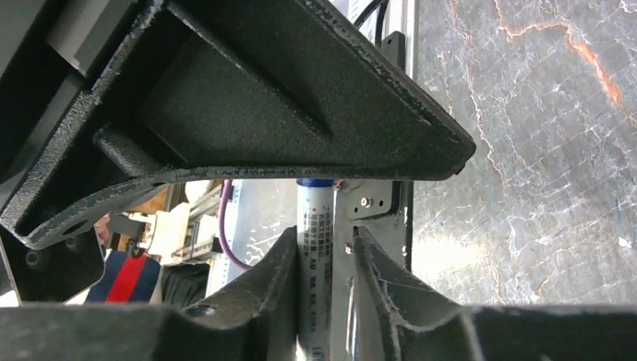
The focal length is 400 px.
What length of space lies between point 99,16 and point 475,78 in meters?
0.296

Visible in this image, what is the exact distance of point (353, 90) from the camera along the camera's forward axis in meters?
0.100

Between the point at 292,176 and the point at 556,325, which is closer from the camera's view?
the point at 556,325

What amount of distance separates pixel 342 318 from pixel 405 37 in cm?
29.6

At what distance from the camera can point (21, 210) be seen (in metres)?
0.104

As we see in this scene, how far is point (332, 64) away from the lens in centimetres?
9.9

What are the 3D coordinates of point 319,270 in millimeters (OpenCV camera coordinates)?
(1, 27, 120)

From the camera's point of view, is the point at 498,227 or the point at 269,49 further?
the point at 498,227

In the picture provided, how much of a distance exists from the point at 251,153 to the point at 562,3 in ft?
0.889

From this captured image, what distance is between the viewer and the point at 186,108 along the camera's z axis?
0.107m

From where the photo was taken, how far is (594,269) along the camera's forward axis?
0.211m

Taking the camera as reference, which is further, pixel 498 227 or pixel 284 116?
pixel 498 227

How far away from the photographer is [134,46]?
9.1cm

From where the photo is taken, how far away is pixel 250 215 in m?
0.691

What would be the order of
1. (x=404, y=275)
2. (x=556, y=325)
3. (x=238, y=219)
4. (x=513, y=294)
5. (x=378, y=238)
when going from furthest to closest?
1. (x=238, y=219)
2. (x=378, y=238)
3. (x=513, y=294)
4. (x=404, y=275)
5. (x=556, y=325)

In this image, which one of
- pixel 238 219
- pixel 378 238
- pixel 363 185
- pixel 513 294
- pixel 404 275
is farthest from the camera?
pixel 238 219

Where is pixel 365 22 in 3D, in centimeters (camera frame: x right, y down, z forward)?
(5.7, -19.3, 49.0)

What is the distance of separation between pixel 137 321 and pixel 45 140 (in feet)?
0.280

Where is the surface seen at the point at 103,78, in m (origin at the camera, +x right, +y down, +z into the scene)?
(-0.049, -0.024, 0.094)

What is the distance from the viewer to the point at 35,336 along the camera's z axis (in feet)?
0.110

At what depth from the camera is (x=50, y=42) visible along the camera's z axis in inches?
3.67

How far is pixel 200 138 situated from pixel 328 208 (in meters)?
0.041

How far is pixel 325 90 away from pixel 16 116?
0.249 feet
